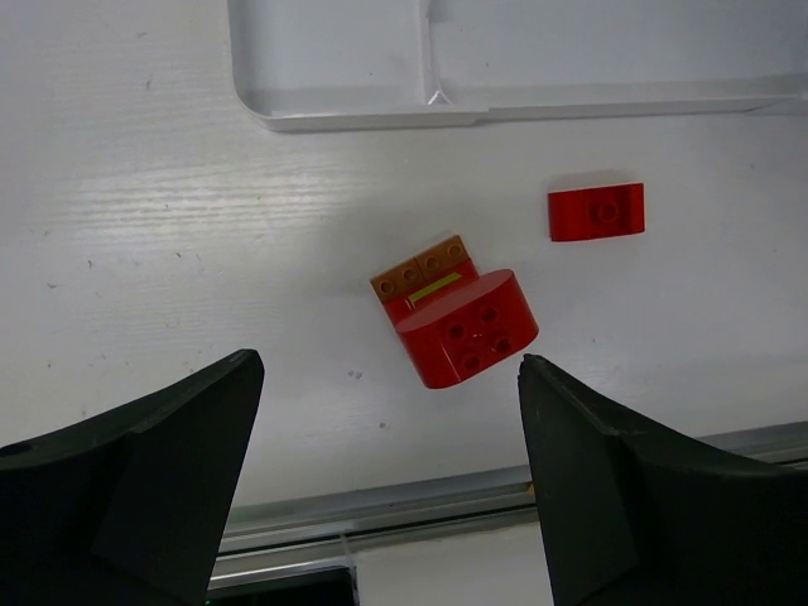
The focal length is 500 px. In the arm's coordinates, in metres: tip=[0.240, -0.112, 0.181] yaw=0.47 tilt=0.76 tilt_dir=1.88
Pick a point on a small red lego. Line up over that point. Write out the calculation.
Small red lego: pixel (458, 318)
Spot straight below the gripper: (354, 296)
Offset right in the picture ~ 0.041 m
Offset up in the picture ~ 0.003 m
Picture right, in the arm's axes = (cos(yaw), sin(yaw)) = (cos(0.47), sin(0.47)) = (0.892, 0.453)
Picture up, in the arm's axes = (-sin(yaw), cos(yaw)) = (-0.453, 0.892)
Move = offset right * picture right + offset up * picture up = 0.041 * (0.892, 0.453) + 0.003 * (-0.453, 0.892) = (0.035, 0.021) m
Target = tip + move = (0.240, -0.112) + (0.035, 0.021) = (0.275, -0.091) m
Length of the move = sqrt(0.035**2 + 0.021**2) = 0.041 m
Lined up before the move (within 0.02 m)? 0.041 >= 0.02, so no
